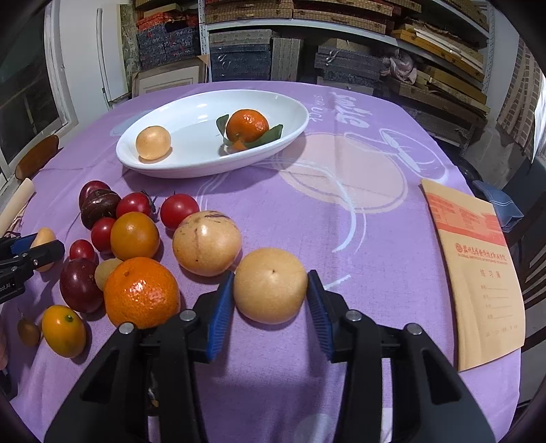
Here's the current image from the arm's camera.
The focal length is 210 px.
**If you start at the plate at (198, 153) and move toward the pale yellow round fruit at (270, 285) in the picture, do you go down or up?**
Down

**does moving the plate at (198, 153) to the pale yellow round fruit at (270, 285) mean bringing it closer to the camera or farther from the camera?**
Closer

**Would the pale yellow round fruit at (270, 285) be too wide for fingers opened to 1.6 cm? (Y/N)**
Y

